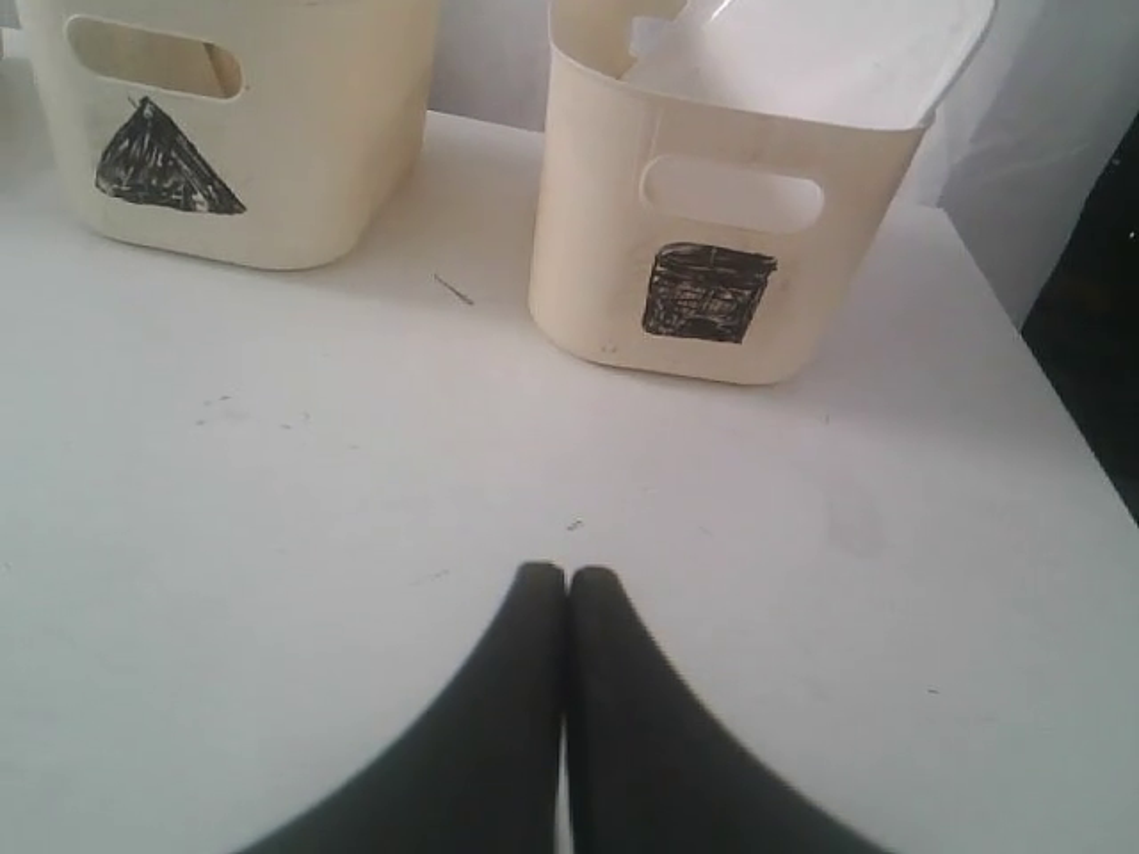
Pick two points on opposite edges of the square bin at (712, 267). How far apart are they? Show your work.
Real span ≈ 15.4 cm
Edge pixels: (546, 140), (851, 275)
Span in pixels = √((851 - 546)² + (275 - 140)²) = 334 px
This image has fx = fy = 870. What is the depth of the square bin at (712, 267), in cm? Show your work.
Distance = focal length × real span / span in pixels = 870 × 15.4 / 334 = 40.1 cm
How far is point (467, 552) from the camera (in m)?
0.35
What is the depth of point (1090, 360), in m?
0.85
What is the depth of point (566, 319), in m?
0.45
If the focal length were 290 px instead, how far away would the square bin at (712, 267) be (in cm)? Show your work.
Distance = focal length × real span / span in pixels = 290 × 15.4 / 334 = 13.4 cm
